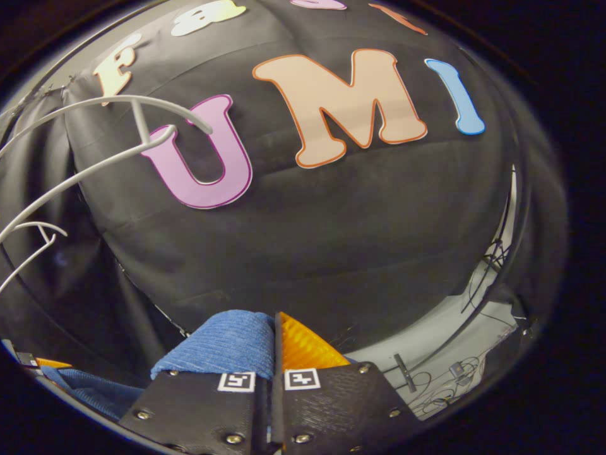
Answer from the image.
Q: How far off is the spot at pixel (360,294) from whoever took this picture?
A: 0.604 meters
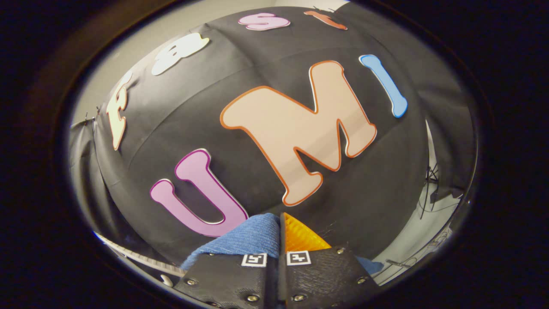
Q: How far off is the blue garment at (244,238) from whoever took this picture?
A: 0.076 meters
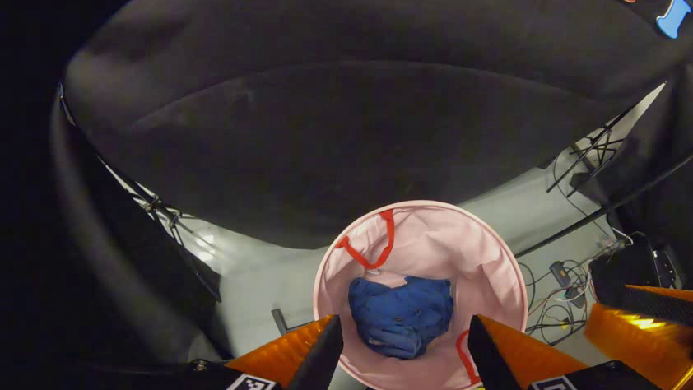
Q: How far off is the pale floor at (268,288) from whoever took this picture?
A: 0.840 meters
